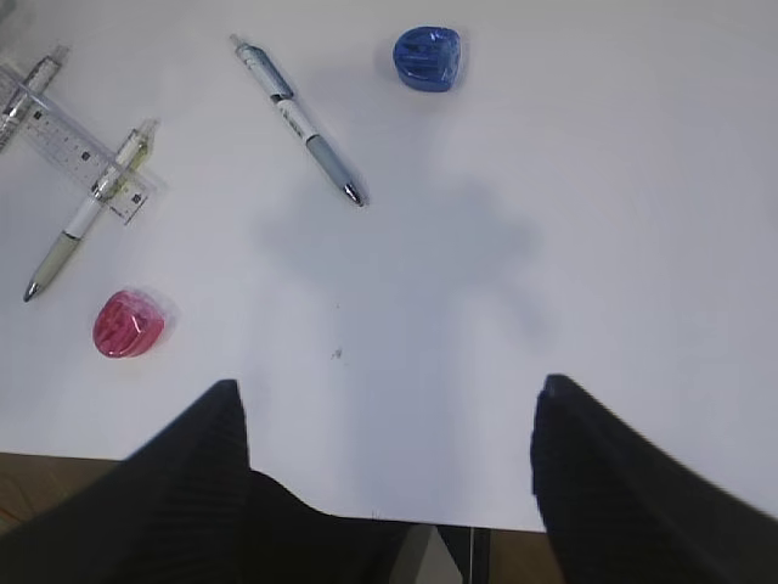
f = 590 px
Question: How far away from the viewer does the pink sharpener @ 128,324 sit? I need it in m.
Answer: 0.383

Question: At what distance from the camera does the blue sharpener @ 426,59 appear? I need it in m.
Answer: 0.375

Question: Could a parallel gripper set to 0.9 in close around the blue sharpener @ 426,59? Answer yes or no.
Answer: no

